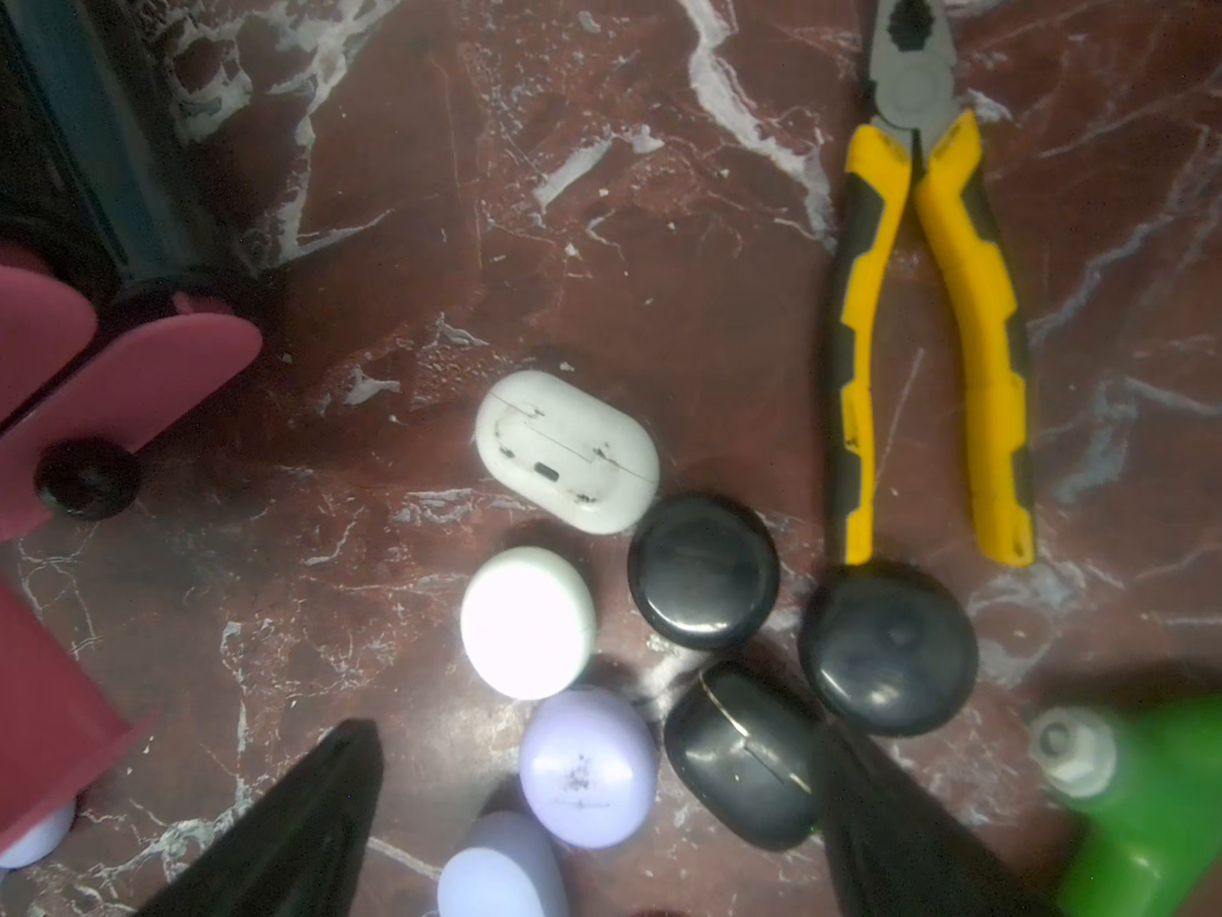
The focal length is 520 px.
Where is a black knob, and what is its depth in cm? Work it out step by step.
Location: (87, 479)
Opposite edges: (88, 439), (88, 520)
Size in pixels = 520 - 439 = 81 px
Actual size: about 3.0 cm
Depth = focal length * actual size / size in pixels = 520 * 3.0 / 81 = 19.3 cm
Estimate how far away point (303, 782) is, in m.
0.076
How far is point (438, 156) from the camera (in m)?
0.203
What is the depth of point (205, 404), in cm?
23.1
